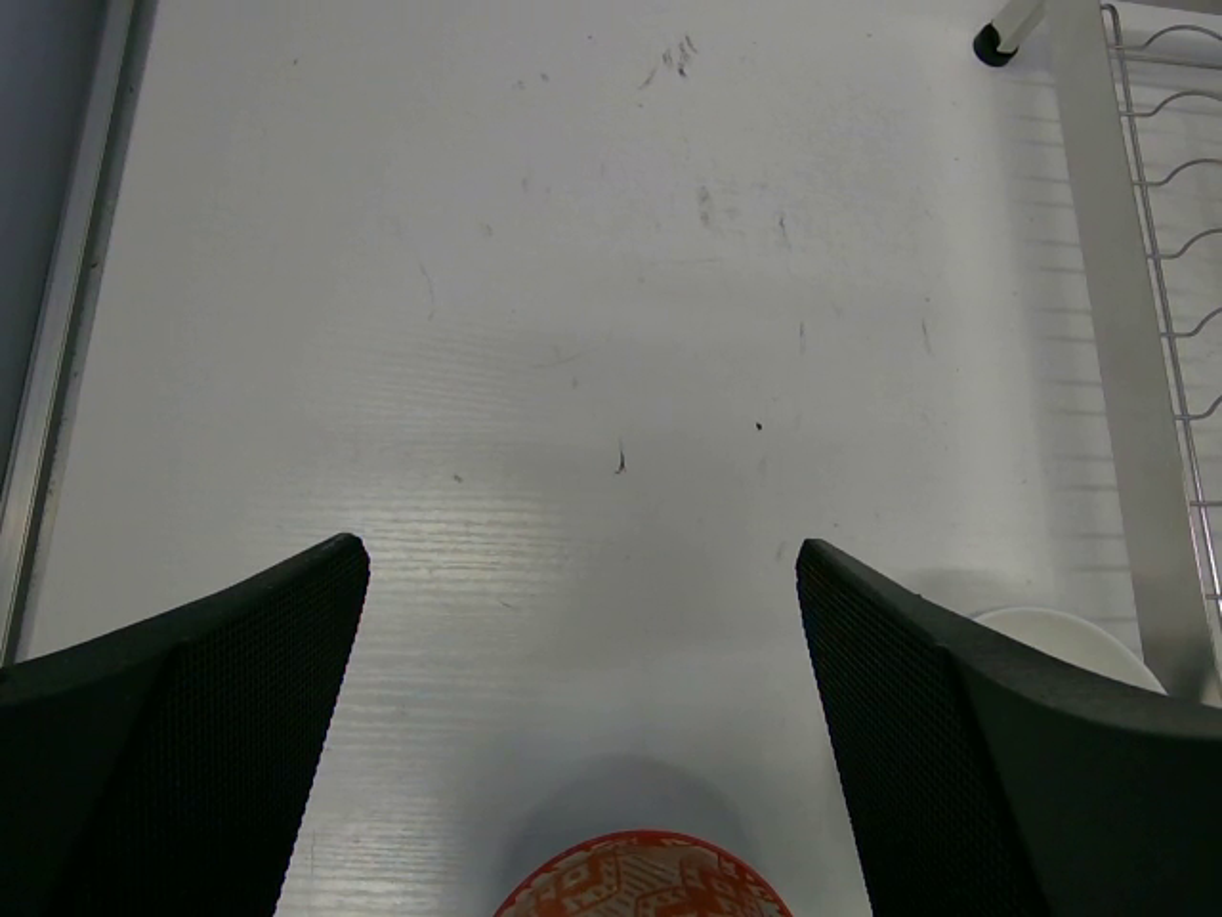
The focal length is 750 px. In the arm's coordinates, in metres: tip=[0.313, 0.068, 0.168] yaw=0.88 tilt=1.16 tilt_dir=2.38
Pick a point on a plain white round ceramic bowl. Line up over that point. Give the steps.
Plain white round ceramic bowl: at (1058, 635)
Where the gripper would land: (533, 611)
Offset right in the image ≈ 0.197 m
Offset up in the image ≈ -0.009 m
Image right, in the arm's axes = (cos(yaw), sin(yaw)) = (cos(0.88), sin(0.88)) = (0.637, 0.771)
Image up, in the arm's axes = (-sin(yaw), cos(yaw)) = (-0.771, 0.637)
Move = offset right × image right + offset up × image up = 0.197 × (0.637, 0.771) + (-0.009) × (-0.771, 0.637) = (0.132, 0.146) m
Goal = tip + move = (0.313, 0.068) + (0.132, 0.146) = (0.445, 0.214) m
Length of the move = √(0.132² + 0.146²) = 0.197 m
Lined up to begin with (within 0.02 m)? 0.197 ≥ 0.02, so no
